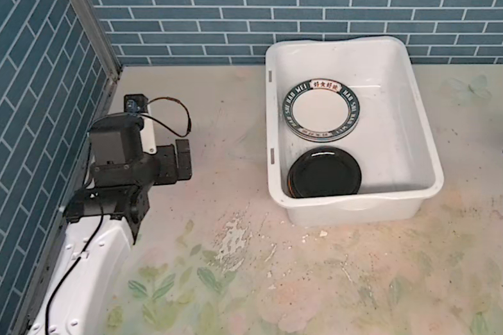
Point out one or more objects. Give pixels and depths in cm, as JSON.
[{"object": "green rimmed white plate", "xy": [318, 110], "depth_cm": 111.7}]
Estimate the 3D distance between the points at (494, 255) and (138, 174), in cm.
67.5
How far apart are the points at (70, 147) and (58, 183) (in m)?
0.09
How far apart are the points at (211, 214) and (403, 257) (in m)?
0.40
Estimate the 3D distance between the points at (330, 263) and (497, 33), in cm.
71.2
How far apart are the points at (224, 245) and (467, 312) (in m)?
0.47
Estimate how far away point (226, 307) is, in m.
0.85
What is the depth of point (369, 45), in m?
1.11
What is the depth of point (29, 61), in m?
0.92
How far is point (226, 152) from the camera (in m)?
1.06
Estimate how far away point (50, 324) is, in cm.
43.7
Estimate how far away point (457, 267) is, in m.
0.90
